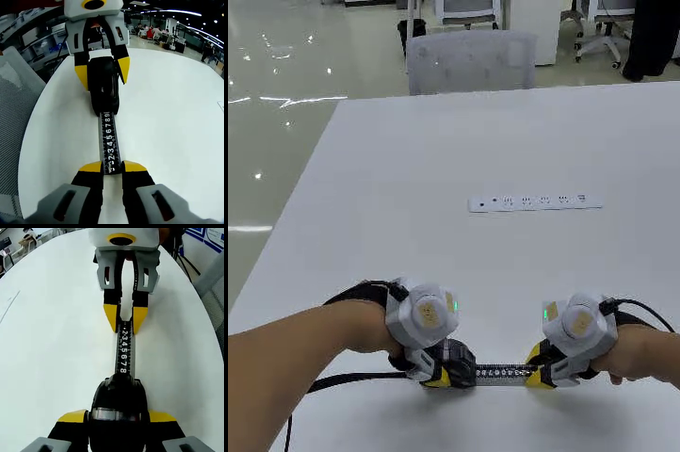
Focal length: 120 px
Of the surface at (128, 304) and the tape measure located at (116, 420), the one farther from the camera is the surface at (128, 304).
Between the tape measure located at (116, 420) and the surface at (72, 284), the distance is 32.5 centimetres.
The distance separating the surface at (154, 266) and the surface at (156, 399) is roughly 18.0 centimetres.
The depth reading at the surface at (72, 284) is 30.0 centimetres.
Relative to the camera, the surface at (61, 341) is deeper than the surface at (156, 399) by 6.3 centimetres.
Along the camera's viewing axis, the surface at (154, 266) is 13.8 centimetres out.
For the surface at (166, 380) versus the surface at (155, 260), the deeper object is the surface at (166, 380).
